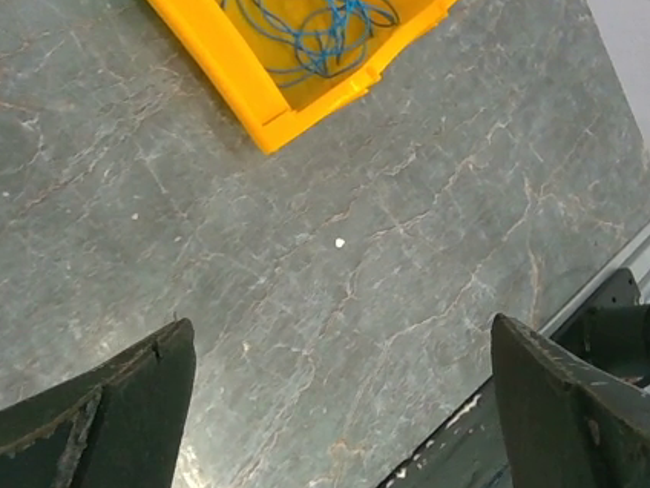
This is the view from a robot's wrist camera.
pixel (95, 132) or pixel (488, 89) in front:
pixel (95, 132)
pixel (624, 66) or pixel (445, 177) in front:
pixel (445, 177)
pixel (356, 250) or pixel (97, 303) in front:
pixel (97, 303)
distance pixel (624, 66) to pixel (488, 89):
26.9 cm
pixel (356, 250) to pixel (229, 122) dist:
11.9 cm
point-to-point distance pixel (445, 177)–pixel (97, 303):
28.2 cm
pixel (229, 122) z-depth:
37.7 cm
